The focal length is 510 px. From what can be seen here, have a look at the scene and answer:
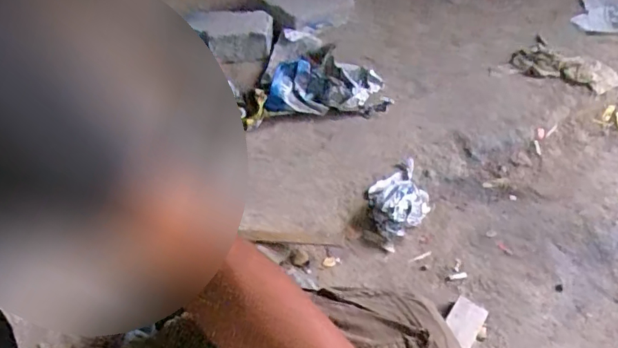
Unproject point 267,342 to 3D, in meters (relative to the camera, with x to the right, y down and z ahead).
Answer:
(-0.029, 0.119, 0.360)

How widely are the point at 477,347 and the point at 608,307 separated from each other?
0.796 ft

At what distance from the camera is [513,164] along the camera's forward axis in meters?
1.055

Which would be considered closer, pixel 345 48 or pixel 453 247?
pixel 453 247

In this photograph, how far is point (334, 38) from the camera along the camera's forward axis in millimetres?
1298

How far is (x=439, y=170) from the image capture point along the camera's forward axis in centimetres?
100.7

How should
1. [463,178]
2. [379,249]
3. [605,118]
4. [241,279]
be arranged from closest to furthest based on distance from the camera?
[241,279] → [379,249] → [463,178] → [605,118]

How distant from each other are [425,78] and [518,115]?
230 millimetres

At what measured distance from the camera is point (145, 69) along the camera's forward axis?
1.101 meters

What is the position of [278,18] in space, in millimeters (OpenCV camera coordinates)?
(-76, -383, 1248)

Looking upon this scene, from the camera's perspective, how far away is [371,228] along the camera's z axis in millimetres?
912

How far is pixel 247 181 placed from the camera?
972 millimetres

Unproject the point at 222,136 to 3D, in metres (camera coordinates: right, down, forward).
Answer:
(-0.176, -0.076, 1.030)

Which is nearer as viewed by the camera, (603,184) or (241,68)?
(603,184)

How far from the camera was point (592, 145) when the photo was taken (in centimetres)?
110.5

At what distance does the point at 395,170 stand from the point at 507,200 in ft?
0.765

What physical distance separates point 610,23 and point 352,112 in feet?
2.966

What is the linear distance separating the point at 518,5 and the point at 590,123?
20.52 inches

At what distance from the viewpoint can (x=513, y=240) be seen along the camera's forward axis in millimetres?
928

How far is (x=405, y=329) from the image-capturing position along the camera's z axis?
41.6cm

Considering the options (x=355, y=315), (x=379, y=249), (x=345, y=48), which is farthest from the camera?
(x=345, y=48)

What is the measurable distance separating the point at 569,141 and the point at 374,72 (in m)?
0.456

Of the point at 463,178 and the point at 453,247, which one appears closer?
the point at 453,247
